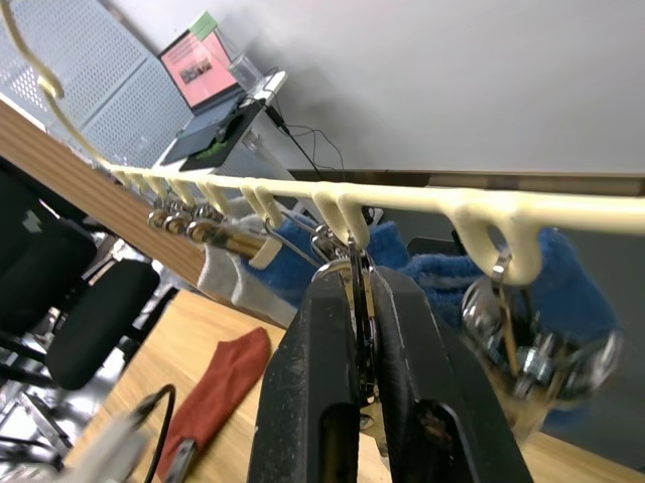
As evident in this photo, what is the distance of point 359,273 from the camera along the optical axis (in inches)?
3.72

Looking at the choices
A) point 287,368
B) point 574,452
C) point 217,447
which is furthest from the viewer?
point 217,447

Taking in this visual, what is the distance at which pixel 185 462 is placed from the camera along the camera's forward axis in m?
0.455

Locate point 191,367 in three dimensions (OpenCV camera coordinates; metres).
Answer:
(-0.192, 0.191, 0.574)

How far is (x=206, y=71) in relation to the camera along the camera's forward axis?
142.5 centimetres

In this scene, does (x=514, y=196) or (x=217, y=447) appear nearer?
(x=514, y=196)

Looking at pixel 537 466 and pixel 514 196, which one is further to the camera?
pixel 537 466

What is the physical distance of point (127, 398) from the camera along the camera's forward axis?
63.1cm

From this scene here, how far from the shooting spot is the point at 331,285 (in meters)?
0.082

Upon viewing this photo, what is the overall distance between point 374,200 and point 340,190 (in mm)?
12

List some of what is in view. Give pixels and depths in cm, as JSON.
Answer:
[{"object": "silver clip", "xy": [356, 264], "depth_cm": 9.6}]

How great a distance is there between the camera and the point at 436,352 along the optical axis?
65 millimetres

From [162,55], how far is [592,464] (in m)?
1.705

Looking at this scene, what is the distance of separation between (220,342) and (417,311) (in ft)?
1.734

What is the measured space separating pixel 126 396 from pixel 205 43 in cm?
113.7

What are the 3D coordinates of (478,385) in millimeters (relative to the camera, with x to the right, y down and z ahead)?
(25, 24, 63)

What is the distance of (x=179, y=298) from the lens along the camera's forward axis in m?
0.716

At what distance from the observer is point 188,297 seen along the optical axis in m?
0.700
